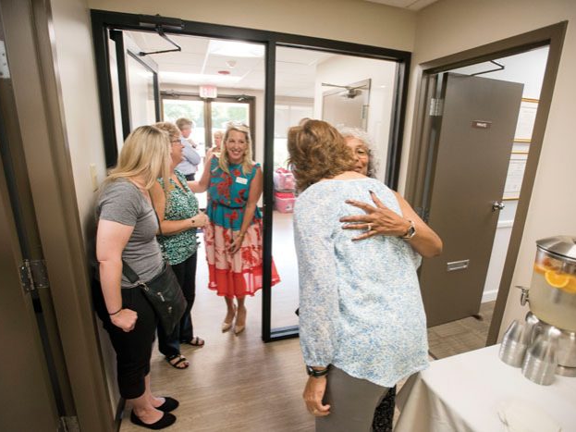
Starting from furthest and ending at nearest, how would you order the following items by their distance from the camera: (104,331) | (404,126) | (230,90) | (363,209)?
(230,90), (404,126), (104,331), (363,209)

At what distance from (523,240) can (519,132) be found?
1772 mm

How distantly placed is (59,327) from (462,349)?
2577mm

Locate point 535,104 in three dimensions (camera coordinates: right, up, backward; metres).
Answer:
(2.18, 0.99, -2.78)

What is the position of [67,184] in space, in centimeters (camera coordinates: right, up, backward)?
(-83, 12, -116)

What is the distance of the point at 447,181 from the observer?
236 centimetres

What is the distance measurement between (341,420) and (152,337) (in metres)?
0.94

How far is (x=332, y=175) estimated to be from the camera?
105 cm

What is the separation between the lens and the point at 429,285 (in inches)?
99.7

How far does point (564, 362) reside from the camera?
1.05 m

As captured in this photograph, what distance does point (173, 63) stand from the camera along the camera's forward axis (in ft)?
13.2

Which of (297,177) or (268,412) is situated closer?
(297,177)

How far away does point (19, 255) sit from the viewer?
3.58ft

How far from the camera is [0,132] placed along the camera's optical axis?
1.04 metres

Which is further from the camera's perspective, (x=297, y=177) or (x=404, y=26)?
(x=404, y=26)

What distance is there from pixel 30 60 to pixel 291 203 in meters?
5.25

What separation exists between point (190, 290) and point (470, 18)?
7.68 feet

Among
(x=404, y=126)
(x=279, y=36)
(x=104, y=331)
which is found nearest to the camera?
(x=104, y=331)

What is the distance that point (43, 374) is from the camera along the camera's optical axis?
1176 mm

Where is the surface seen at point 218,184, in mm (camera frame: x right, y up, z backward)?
(-480, 217, -2132)

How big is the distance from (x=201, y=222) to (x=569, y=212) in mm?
1803

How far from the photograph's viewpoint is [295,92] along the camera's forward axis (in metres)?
6.25

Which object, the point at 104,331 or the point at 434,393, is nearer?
the point at 434,393
